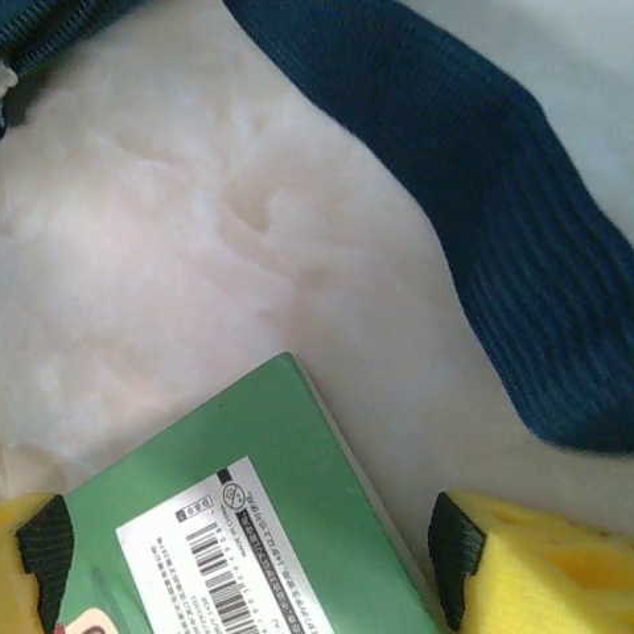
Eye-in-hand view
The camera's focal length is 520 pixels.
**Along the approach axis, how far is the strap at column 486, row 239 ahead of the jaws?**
0.5 cm

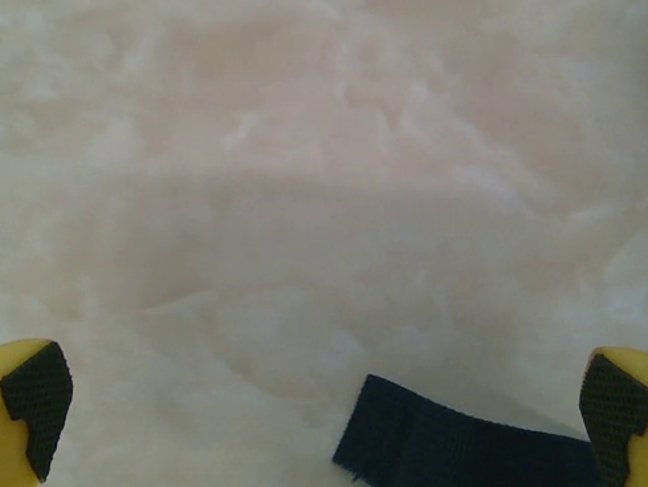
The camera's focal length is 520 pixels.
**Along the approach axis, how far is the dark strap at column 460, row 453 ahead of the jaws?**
2.2 cm

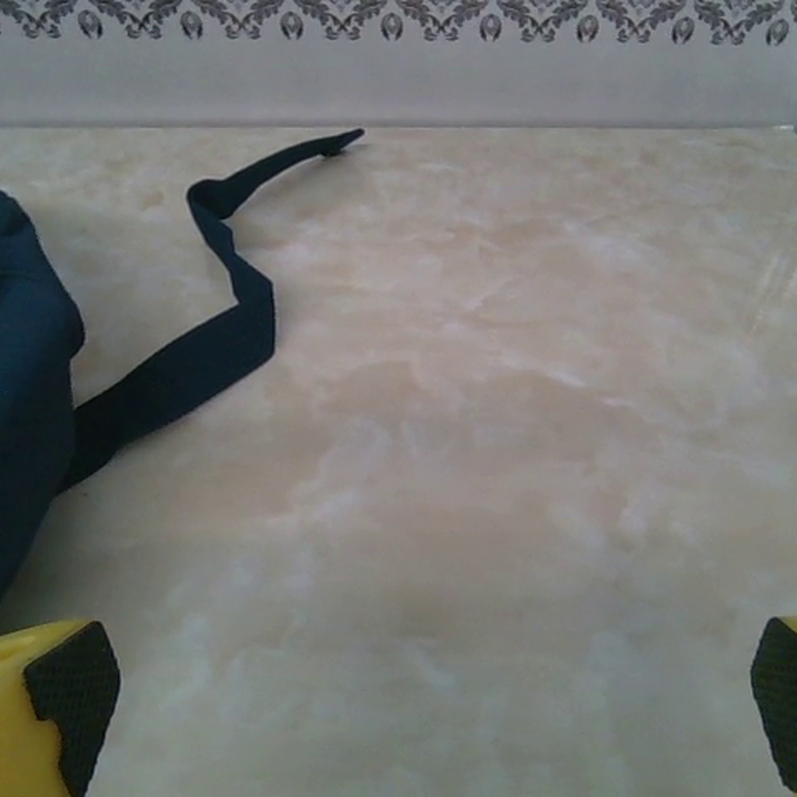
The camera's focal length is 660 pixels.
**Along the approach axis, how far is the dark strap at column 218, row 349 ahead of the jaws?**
15.6 cm

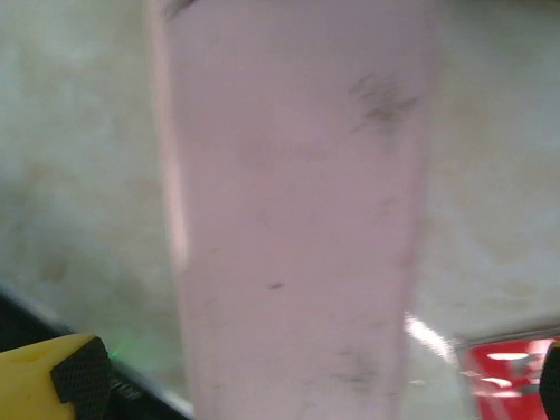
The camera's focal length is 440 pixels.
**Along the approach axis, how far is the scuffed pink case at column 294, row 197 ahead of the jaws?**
6.8 cm

